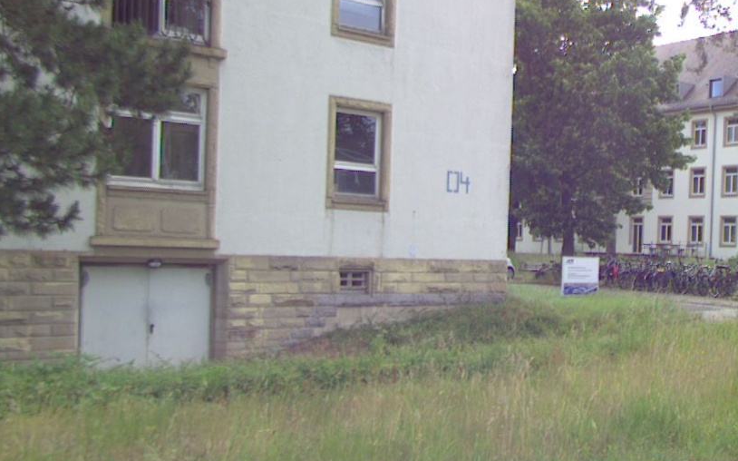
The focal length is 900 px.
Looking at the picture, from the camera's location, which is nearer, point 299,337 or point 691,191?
point 299,337

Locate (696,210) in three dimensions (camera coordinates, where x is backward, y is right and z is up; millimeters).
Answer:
(-64300, 24289, 1447)

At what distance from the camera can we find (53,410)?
20.6 feet

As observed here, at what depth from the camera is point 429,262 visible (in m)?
20.2

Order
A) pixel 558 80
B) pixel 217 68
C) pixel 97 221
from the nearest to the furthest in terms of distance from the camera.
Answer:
pixel 97 221
pixel 217 68
pixel 558 80

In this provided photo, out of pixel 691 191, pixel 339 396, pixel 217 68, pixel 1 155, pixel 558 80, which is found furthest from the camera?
pixel 691 191

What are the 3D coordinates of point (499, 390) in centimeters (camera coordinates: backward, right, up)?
(-637, 94, -111)

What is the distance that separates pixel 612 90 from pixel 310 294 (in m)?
17.9

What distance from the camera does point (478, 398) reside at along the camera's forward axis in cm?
671

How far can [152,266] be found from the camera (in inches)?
690

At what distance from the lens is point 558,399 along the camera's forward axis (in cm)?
679

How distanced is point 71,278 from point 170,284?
1.91m

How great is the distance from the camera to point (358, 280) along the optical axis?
20.0m

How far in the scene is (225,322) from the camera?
703 inches

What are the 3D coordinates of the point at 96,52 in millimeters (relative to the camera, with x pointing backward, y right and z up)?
(-11101, -3118, 1990)

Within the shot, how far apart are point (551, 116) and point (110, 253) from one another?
20.8 meters

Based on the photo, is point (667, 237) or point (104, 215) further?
point (667, 237)

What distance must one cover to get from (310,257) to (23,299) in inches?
210

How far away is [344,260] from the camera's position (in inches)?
752

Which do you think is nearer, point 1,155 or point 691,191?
point 1,155

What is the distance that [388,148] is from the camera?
19671mm

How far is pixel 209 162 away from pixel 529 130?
18157mm

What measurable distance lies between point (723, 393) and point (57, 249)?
12.4m
